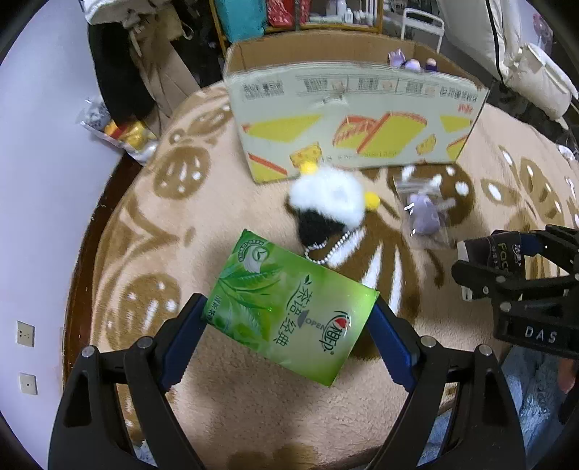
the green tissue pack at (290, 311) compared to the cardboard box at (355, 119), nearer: The green tissue pack
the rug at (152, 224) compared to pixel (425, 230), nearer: Pixel (425, 230)
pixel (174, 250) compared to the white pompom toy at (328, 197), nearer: The white pompom toy at (328, 197)
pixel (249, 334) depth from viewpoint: 9 centimeters
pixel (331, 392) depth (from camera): 13 centimeters
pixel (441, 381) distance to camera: 5 centimeters
